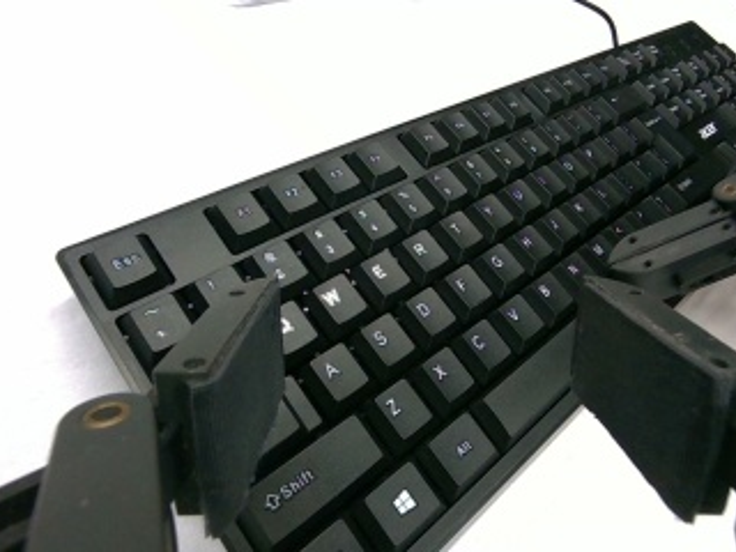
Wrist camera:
distance camera the black keyboard at pixel (454, 263)
(in inches) Return JSON.
Answer:
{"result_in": 7.1}
In this picture, how far from the camera is point (431, 267)? (in inches) Return JSON.
Answer:
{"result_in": 6.7}
When you look at this photo, can you tell me which of the two, point (419, 401) or point (454, 77), is positioned farther away from the camera that took it? Return JSON.
Answer:
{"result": "point (454, 77)"}
Estimate the camera's range to point (171, 210). (in inches) Return JSON.
Answer:
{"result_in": 6.3}
Tell me the distance from the camera to point (290, 440). (in inches) Return JSON.
Answer:
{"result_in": 5.2}
